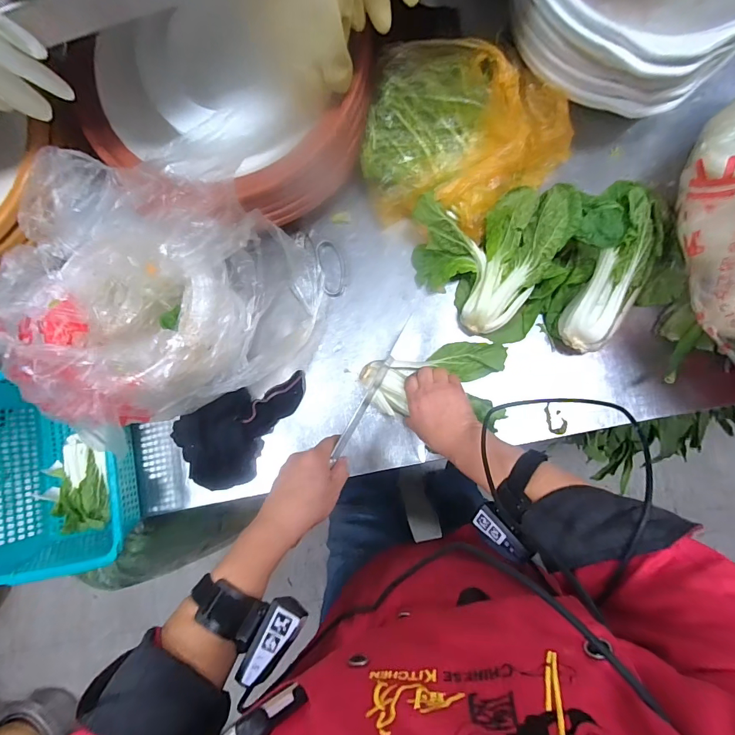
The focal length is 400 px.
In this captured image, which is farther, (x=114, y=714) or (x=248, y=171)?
(x=248, y=171)

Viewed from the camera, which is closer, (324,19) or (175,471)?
(324,19)

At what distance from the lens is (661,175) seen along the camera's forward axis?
0.581 metres

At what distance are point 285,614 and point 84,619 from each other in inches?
63.85

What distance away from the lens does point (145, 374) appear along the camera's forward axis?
457 millimetres

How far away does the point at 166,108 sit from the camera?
1.632 ft

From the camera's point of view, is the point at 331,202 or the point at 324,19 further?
the point at 331,202

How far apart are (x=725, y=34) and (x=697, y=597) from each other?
54.4 centimetres

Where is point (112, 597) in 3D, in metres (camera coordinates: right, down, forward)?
(-0.967, 0.871, 1.501)

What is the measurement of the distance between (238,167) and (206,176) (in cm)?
3.4

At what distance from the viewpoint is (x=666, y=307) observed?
54.7 centimetres

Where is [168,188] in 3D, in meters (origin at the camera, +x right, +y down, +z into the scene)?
(-0.207, -0.187, 0.413)

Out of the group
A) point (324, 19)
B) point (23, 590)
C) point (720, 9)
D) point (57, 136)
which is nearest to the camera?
point (324, 19)

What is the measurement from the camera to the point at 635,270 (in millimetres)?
490

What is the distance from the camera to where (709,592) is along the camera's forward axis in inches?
10.17

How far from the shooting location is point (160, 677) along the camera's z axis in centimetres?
30.6

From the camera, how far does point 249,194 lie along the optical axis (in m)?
0.467

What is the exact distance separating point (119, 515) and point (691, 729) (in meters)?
0.608

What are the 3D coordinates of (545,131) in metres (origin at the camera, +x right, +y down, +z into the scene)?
(0.236, -0.314, 0.527)

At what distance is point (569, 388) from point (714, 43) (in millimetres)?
425

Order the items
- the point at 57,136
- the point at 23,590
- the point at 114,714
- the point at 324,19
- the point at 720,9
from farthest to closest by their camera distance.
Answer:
the point at 23,590 → the point at 57,136 → the point at 720,9 → the point at 324,19 → the point at 114,714

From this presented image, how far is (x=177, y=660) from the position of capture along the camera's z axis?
317 millimetres

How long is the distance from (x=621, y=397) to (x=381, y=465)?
0.352m
